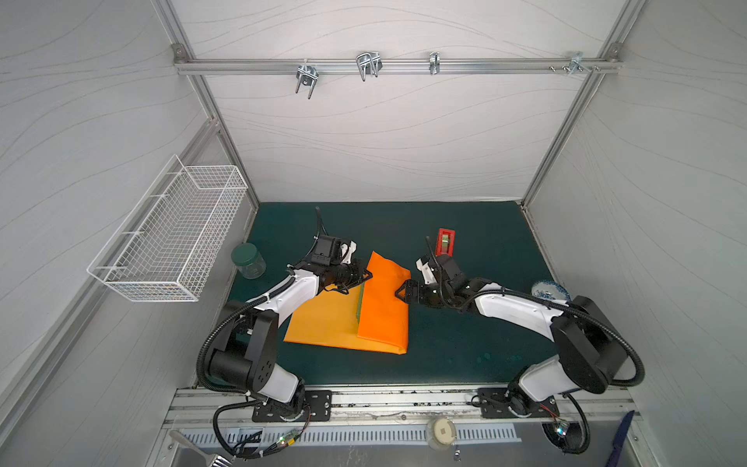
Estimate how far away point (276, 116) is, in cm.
96.7
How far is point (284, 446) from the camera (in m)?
0.69
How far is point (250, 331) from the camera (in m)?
0.49
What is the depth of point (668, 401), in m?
0.67
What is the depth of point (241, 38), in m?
0.80
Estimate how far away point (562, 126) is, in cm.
99.7
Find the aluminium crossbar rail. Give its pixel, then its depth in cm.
(182, 66), 79.3 cm
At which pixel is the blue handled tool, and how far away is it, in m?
(622, 431), 0.720 m
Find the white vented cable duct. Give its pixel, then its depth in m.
(216, 436), 0.677 m
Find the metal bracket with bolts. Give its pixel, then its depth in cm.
(576, 65), 78.8 cm
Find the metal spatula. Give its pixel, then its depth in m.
(214, 460), 0.670 m
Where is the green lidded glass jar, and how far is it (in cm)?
(246, 257), 93.1 cm
